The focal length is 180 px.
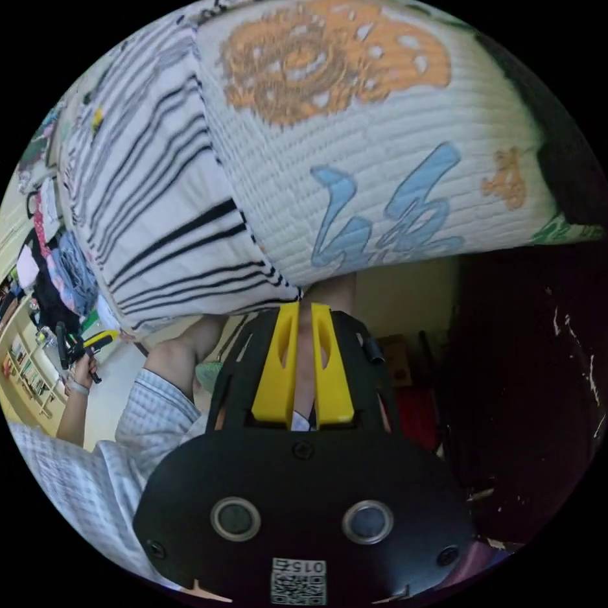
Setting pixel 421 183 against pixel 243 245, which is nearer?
pixel 421 183

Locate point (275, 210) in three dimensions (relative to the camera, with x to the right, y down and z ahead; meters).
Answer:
(-0.022, -0.073, 0.132)

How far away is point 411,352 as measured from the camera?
2.576ft

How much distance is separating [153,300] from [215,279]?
0.195 meters

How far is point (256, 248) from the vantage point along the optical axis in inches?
5.99

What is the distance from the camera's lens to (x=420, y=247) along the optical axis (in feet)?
0.446

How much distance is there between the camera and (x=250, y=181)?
0.124 meters

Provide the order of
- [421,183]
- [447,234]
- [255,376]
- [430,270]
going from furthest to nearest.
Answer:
[430,270]
[447,234]
[421,183]
[255,376]

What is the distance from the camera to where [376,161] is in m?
0.094

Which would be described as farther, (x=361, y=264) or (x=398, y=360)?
(x=398, y=360)

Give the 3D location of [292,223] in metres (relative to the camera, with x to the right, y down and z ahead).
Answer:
(-0.009, -0.063, 0.137)

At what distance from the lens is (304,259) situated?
0.162 m

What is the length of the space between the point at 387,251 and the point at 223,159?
0.160 meters

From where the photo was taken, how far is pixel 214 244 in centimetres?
15.7

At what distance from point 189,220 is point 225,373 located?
16.3 cm

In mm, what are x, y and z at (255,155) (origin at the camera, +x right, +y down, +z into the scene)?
(-37, -113, 110)

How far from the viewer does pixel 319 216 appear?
129 millimetres

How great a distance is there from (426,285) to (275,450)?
2.538ft

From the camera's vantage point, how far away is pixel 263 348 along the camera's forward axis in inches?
3.31

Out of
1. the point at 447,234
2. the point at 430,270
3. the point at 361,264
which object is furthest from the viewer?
the point at 430,270

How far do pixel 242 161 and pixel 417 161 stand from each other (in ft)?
0.421

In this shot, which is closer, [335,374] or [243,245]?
[335,374]

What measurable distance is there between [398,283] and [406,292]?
0.055 m
